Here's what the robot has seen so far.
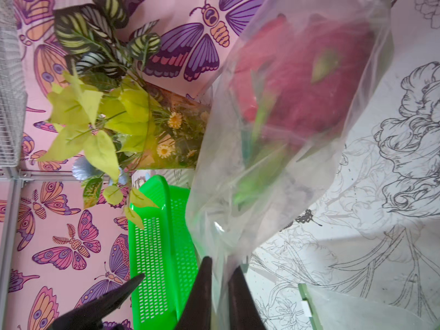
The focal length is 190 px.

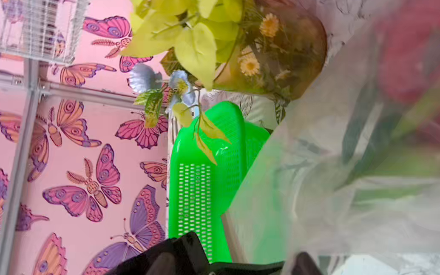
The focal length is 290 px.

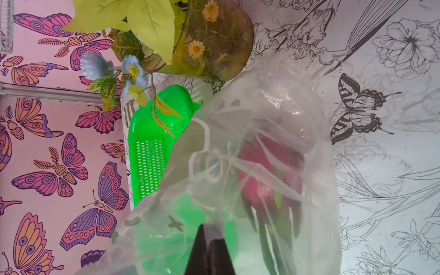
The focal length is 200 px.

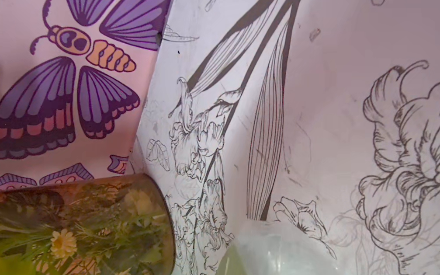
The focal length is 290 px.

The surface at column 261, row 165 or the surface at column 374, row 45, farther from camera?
The surface at column 261, row 165
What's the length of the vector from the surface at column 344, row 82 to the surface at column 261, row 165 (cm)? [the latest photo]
9.3 centimetres
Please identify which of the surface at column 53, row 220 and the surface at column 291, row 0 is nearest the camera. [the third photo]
The surface at column 291, row 0
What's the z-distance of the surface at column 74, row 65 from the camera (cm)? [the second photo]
77.9 centimetres
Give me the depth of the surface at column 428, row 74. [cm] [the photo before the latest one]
22.5 centimetres
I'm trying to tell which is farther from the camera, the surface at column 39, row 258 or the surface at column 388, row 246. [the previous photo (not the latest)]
The surface at column 39, row 258
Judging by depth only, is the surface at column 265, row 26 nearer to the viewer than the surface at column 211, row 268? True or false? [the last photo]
True
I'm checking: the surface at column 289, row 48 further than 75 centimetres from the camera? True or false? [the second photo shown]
False
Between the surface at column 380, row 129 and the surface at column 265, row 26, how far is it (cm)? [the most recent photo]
10.9 centimetres
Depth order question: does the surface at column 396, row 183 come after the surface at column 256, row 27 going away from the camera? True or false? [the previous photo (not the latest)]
False
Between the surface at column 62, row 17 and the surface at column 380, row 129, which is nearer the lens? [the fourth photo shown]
The surface at column 380, row 129
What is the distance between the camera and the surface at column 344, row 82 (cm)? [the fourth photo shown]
16.7 centimetres
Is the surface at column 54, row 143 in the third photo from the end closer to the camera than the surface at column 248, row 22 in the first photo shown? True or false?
False
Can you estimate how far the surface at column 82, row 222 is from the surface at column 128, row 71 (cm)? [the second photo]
42.5 centimetres
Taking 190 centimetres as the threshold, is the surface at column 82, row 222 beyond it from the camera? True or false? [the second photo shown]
False
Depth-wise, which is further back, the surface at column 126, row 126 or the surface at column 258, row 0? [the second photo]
The surface at column 126, row 126
